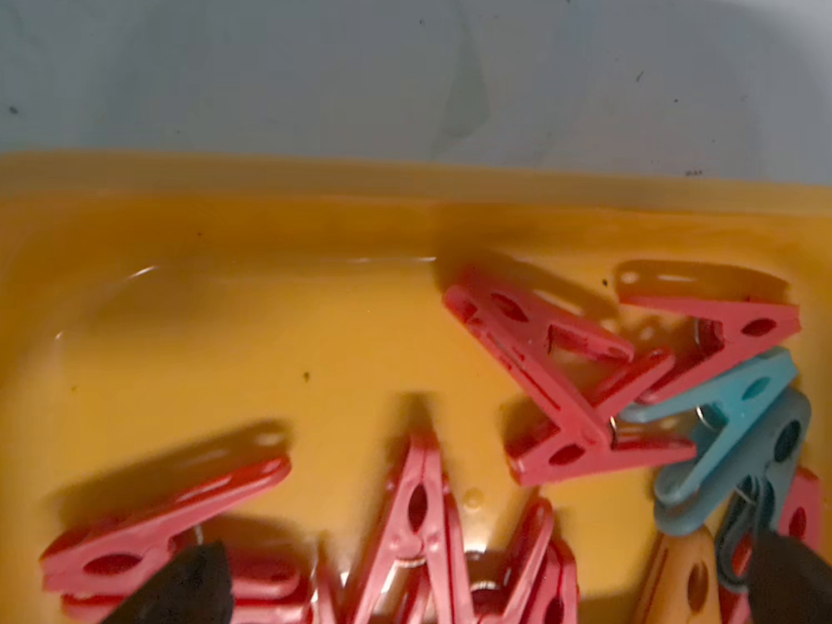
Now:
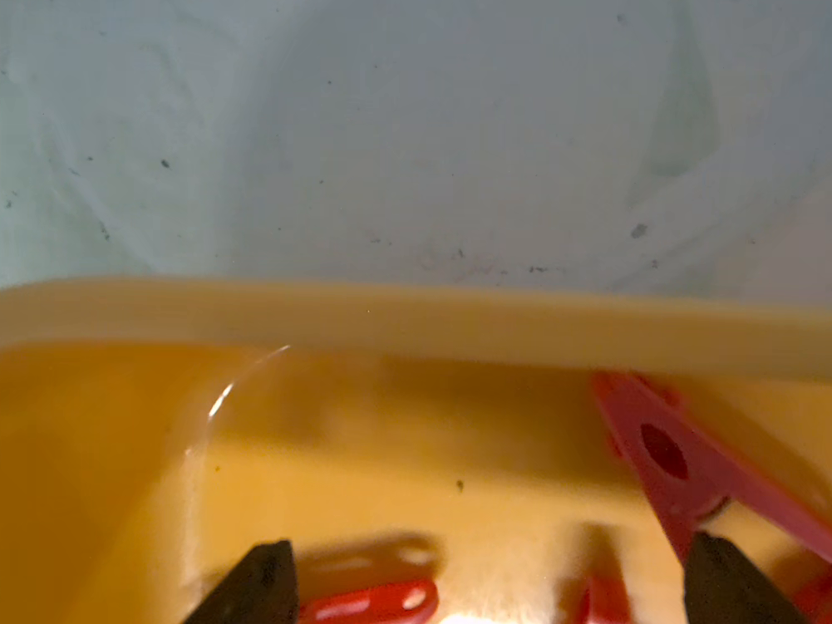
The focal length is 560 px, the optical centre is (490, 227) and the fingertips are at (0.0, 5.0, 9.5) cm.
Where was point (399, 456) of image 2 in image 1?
[252, 354]
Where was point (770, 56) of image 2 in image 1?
[520, 59]
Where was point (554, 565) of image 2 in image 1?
[382, 429]
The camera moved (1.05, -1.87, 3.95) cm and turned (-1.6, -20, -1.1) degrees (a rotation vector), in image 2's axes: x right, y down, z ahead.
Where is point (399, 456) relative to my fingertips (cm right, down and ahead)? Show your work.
Same point in image 1: (252, 354)
Lens distortion: small
Corrected for the turn = (252, 354) rotated by (1.6, 20, 1.1) degrees = (459, 326)
Shift in y = 326 − 456 = -130 px
Pixels from centre = 326 − 227 = 99 px
Depth = (focal length × move down − pixels from centre × move ahead) ÷ shift = (560 × (-1.87) − 99 × 3.95) ÷ (-130) = (-1047.2 − 391.05) ÷ (-130) = -1438.25 ÷ (-130) = 11.1 cm
Right of the camera ≈ -1.8 cm
Down from the camera ≈ 4.2 cm
Offset = (right, down, depth) − fingertips = (-1.8, 4.2, 11.1) − (0.0, 5.0, 9.5) = (-1.8, -0.8, 1.6) cm
Between the fingers? no
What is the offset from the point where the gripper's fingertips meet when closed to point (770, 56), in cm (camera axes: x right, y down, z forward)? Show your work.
Same point in image 1: (520, 59)
Lens distortion: small
Corrected for the turn = (520, 59) rotated by (1.6, 20, 1.1) degrees = (734, 29)
Shift in x = 734 − 770 = -36 px
Pixels from centre = 734 − 490 = 244 px
Depth = (focal length × move right − pixels from centre × move ahead) ÷ shift = (560 × 1.05 − 244 × 3.95) ÷ (-36) = (588 − 963.8) ÷ (-36) = -375.8 ÷ (-36) = 10.4 cm
Right of the camera ≈ 5.2 cm
Down from the camera ≈ -3.0 cm
Offset = (right, down, depth) − fingertips = (5.2, -3.0, 10.4) − (0.0, 5.0, 9.5) = (5.2, -8.0, 0.9) cm
Between the fingers? no
